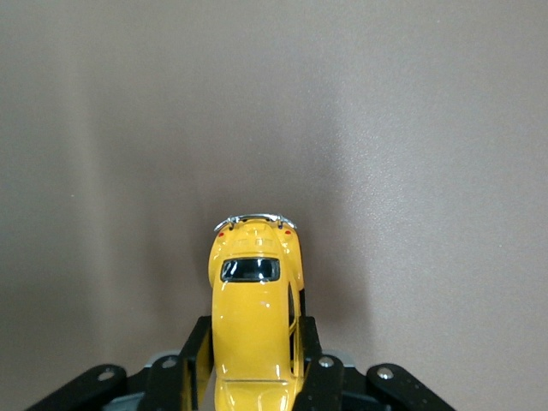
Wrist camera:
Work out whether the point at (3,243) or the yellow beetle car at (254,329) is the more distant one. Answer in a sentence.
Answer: Of the two, the point at (3,243) and the yellow beetle car at (254,329), the farther is the point at (3,243).
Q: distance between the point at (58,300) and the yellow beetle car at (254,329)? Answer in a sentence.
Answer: The Euclidean distance from the point at (58,300) to the yellow beetle car at (254,329) measures 12.1 centimetres.
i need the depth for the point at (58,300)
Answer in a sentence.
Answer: The point at (58,300) appears at a camera distance of 18.3 centimetres.
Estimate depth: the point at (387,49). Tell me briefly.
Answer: The point at (387,49) is at a depth of 16.1 centimetres.
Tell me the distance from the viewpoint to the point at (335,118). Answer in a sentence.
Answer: The range from the camera to the point at (335,118) is 16.5 centimetres.
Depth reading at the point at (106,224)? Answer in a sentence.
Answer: The photo places the point at (106,224) at a depth of 17.8 centimetres.
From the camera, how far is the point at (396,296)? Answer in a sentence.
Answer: Looking through the camera, the point at (396,296) is about 16.7 centimetres away.
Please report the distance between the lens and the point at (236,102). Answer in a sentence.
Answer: Judging by eye, the point at (236,102) is 16.9 centimetres from the camera.
